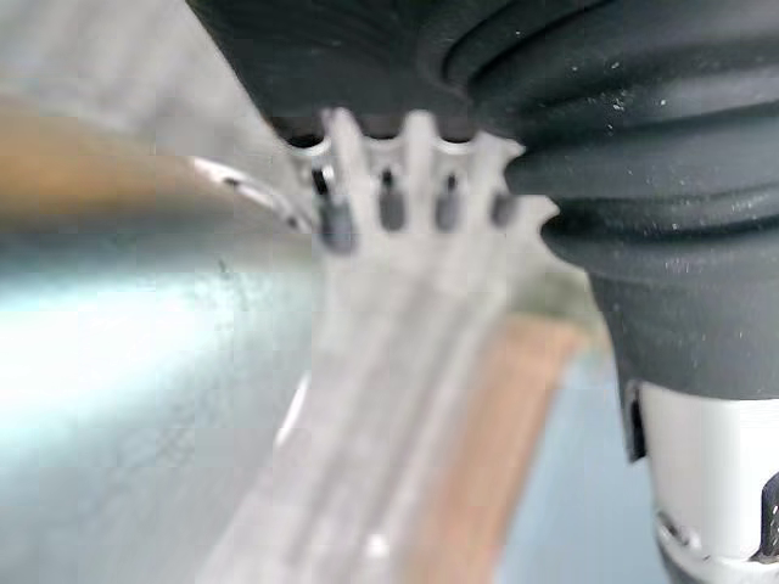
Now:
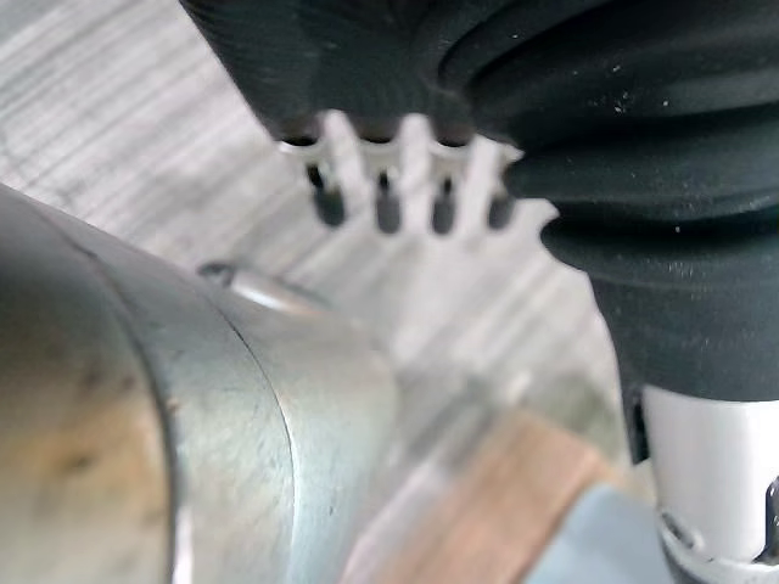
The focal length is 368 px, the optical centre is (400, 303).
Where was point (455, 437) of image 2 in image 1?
[462, 357]
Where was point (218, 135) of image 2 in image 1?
hidden
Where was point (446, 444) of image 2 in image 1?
[457, 366]
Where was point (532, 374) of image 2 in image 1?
[506, 283]
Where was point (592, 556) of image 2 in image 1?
[582, 404]
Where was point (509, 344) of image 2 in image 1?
[479, 268]
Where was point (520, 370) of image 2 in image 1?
[495, 285]
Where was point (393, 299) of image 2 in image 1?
[370, 271]
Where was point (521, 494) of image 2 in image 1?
[523, 380]
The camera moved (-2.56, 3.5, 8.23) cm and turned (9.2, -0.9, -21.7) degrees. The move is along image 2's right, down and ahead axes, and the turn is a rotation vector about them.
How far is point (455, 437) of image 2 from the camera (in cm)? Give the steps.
Same point in image 1: (462, 357)
Lens distortion: small
Without the rotation = (462, 357) rotated by (-9.2, 0.9, 21.7) degrees = (434, 440)
Disparity in x = 434 − 455 = -21 px
Pixels from centre = 434 − 400 = 34 px
Depth = (focal length × move right − pixels from centre × move ahead) ÷ disparity = (368 × (-2.56) − 34 × 8.23) ÷ (-21) = (-942.08 − 279.82) ÷ (-21) = -1221.9 ÷ (-21) = 58.2 cm
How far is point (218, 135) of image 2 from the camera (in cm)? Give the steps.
Same point in image 1: hidden, so can't triangulate
Depth by eye ≈ 45.2 cm
